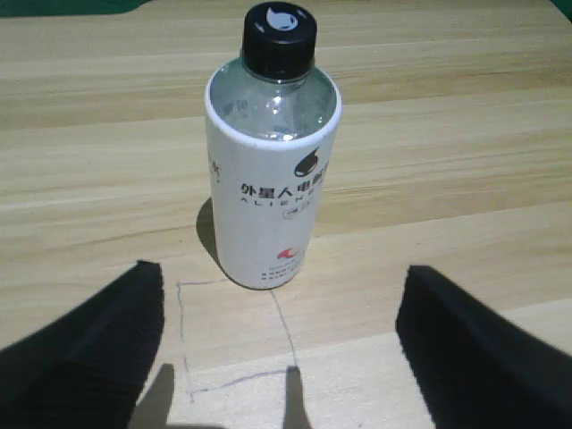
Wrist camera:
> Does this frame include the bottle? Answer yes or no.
Yes
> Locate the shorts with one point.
Can't see any shorts
